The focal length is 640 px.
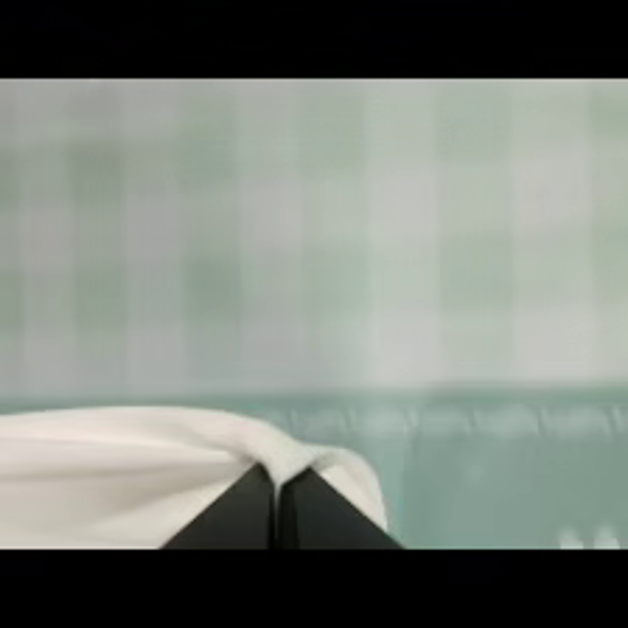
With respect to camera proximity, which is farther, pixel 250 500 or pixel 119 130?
pixel 119 130

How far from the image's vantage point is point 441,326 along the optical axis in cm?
36.1

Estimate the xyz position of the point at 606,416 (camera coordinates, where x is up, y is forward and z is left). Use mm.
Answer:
(-34, 332, -172)

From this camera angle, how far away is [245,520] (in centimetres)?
14.4

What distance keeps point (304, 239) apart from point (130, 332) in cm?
12.7

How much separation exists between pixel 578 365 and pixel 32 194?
0.353 m

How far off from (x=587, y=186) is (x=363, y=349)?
0.481 ft

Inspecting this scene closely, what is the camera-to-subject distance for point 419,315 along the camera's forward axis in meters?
0.365

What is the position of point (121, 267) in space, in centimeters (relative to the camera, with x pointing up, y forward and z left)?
(5.3, 41.6, 9.7)

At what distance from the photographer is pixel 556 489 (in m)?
0.338

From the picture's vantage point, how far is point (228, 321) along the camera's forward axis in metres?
0.398

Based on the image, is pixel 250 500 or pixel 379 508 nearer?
pixel 250 500

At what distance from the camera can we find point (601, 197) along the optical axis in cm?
34.1

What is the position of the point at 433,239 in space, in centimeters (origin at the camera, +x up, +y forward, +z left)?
(6.2, 36.5, -9.1)

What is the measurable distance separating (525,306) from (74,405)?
28.4 cm

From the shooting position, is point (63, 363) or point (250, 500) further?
point (63, 363)

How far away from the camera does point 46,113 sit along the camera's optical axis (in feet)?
1.404

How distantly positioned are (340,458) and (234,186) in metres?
0.178

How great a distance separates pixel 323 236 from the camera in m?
0.382

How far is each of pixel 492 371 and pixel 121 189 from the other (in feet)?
0.833

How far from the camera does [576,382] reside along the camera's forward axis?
33.8 cm
